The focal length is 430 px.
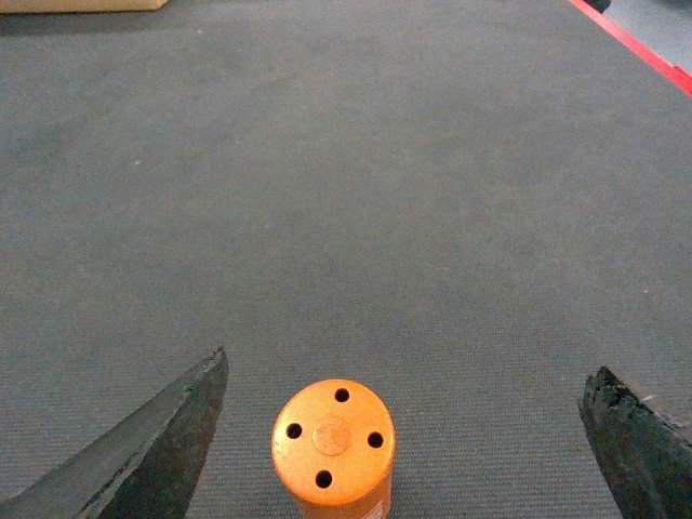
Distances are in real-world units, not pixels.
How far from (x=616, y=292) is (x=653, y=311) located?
2.5 centimetres

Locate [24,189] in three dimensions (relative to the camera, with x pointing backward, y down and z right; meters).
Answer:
(-0.419, -0.078, -0.318)

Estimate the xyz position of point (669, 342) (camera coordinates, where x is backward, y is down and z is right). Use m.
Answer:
(-0.273, 0.046, 0.200)

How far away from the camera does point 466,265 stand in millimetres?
326

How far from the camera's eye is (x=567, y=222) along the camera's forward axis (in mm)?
359

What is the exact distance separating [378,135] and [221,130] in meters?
0.180

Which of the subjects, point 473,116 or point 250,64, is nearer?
point 473,116

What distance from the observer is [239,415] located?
24.7 centimetres

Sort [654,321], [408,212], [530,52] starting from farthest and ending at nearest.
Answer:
[530,52], [408,212], [654,321]

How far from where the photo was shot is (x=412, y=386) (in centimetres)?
25.6

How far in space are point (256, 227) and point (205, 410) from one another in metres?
0.285

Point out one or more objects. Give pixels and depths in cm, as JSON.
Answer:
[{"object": "cap", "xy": [333, 443], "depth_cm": 15.0}]

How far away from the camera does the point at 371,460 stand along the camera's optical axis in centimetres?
14.6

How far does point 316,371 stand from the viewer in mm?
265

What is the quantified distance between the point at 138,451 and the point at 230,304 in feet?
0.786

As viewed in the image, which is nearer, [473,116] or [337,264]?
[337,264]

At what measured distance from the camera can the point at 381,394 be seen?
0.253 meters

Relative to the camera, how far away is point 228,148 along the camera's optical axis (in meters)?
0.461
